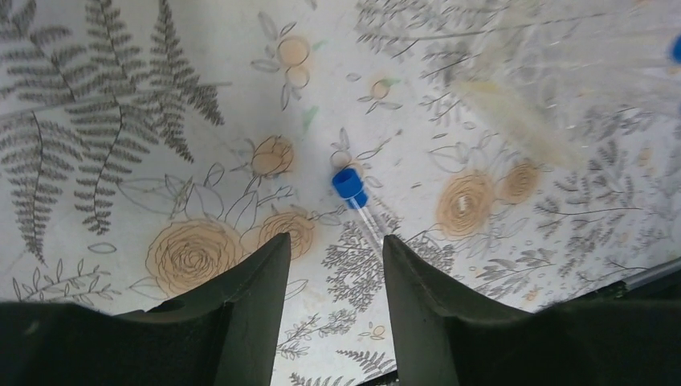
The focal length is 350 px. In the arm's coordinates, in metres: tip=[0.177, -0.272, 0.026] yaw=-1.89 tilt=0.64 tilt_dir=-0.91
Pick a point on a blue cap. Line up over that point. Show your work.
Blue cap: at (346, 181)
Where the gripper would land: (319, 219)
Error right in the picture ≈ 0.010 m
Error up in the picture ≈ 0.021 m
Picture right, in the arm's axes = (cos(yaw), sin(yaw)) = (cos(-1.89), sin(-1.89)) = (-0.314, -0.949)
Picture up, in the arm's axes = (-sin(yaw), cos(yaw)) = (0.949, -0.314)
Move = error right × picture right + error up × picture up = 0.010 × (-0.314, -0.949) + 0.021 × (0.949, -0.314) = (0.017, -0.016) m
Target = tip + move = (0.177, -0.272) + (0.017, -0.016) = (0.194, -0.288) m
Length of the move = √(0.017² + (-0.016)²) = 0.023 m
Lined up before the move (within 0.02 m)? 0.023 ≥ 0.02, so no
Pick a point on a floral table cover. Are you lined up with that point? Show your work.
Floral table cover: at (190, 112)
Where the gripper would land: (319, 219)
Error right in the picture ≈ -0.052 m
Error up in the picture ≈ 0.055 m
Picture right, in the arm's axes = (cos(yaw), sin(yaw)) = (cos(-1.89), sin(-1.89)) = (-0.314, -0.949)
Picture up, in the arm's axes = (-sin(yaw), cos(yaw)) = (0.949, -0.314)
Move = error right × picture right + error up × picture up = -0.052 × (-0.314, -0.949) + 0.055 × (0.949, -0.314) = (0.069, 0.032) m
Target = tip + move = (0.177, -0.272) + (0.069, 0.032) = (0.246, -0.240) m
Length of the move = √(0.069² + 0.032²) = 0.076 m
Lined up (within 0.02 m)? 0.076 ≥ 0.02, so no
